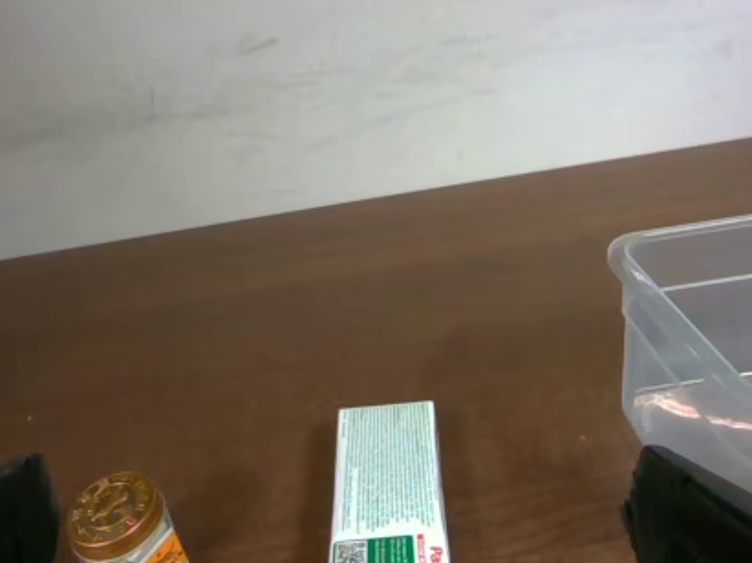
Answer right or left: which side of the gripper is the green-and-white box seen at (x=388, y=534) on in the image? right
Considering only down and up in the image, which one brings the gripper closer to the small gold-lidded jar? down
to line up with the small gold-lidded jar, should the gripper go left or right? left
